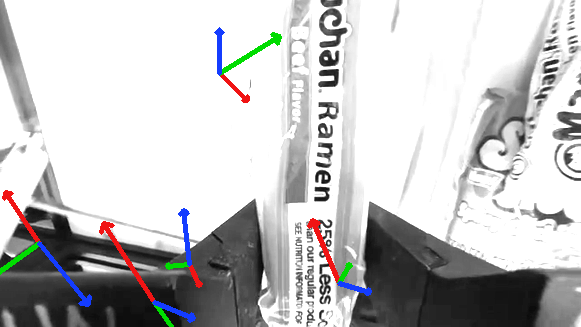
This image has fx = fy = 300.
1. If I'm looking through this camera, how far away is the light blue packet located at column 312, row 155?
Approximately 75 mm.
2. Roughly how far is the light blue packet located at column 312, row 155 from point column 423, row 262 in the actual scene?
Approximately 35 mm.
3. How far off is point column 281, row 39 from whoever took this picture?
Approximately 71 mm.
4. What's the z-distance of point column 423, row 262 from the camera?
Approximately 63 mm.
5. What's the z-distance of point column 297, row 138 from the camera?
Approximately 75 mm.
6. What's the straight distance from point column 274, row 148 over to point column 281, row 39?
Approximately 27 mm.
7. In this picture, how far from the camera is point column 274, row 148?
Approximately 76 mm.
